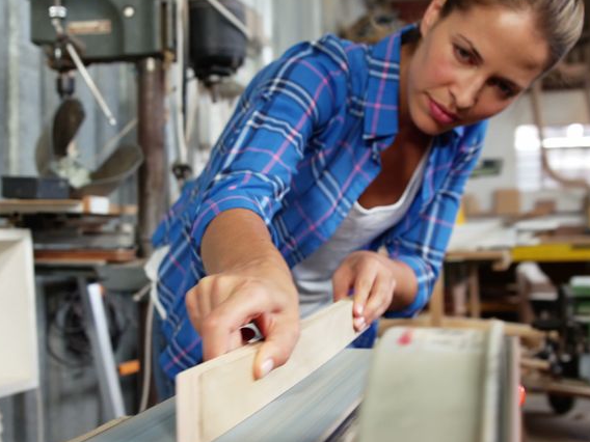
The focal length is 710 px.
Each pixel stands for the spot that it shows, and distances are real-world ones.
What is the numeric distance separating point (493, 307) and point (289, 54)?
5173mm

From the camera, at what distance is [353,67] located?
102cm

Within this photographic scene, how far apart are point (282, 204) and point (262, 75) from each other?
197mm

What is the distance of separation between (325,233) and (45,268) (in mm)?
945

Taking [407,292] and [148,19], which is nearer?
[407,292]

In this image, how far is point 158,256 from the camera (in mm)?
1244

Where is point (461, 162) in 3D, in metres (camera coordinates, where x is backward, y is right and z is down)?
(-1.22, 0.28, -0.10)

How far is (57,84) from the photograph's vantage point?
1.66 metres

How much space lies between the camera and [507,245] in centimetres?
389

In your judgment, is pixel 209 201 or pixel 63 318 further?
pixel 63 318

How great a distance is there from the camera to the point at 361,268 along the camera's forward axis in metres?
0.97

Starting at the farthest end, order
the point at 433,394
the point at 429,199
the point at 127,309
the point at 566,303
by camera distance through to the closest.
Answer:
the point at 127,309 > the point at 566,303 > the point at 429,199 > the point at 433,394

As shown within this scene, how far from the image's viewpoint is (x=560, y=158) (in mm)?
8246

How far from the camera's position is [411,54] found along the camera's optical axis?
42.7 inches

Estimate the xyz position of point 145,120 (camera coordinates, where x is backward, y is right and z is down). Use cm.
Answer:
(-190, -40, -27)

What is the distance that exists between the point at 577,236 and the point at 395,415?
6.16m

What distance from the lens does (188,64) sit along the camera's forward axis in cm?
178

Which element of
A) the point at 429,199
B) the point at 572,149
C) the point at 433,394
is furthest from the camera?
the point at 572,149

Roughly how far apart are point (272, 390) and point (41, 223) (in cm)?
119

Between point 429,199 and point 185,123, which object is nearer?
point 429,199

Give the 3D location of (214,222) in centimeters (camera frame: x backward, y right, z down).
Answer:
(-73, -8, 0)

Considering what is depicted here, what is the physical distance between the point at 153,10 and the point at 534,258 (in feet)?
14.7

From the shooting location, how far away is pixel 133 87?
8.06 ft
